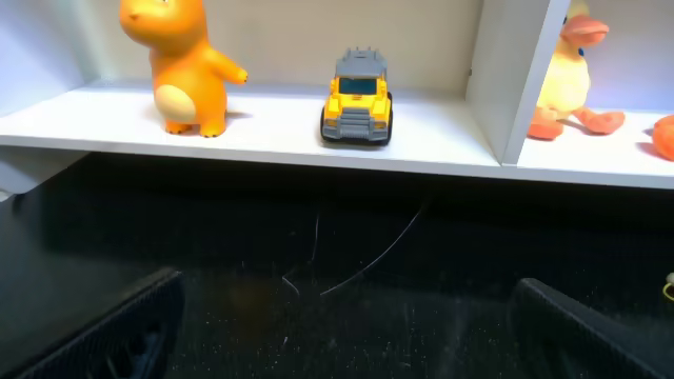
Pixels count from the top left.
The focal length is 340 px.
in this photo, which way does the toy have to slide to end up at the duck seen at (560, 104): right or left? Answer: right
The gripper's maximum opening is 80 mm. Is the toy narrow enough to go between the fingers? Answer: Yes.
